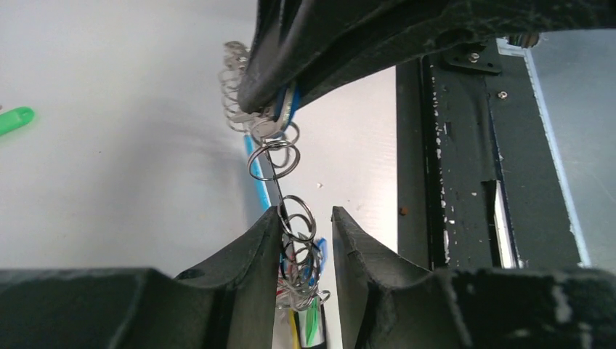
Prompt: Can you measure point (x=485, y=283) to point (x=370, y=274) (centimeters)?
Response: 3.9 centimeters

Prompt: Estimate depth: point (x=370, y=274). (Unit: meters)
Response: 0.070 meters

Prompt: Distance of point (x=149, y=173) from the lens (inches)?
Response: 10.4 inches

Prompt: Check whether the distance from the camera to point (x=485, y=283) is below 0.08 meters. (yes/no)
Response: yes

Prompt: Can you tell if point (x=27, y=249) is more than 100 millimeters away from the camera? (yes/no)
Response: yes

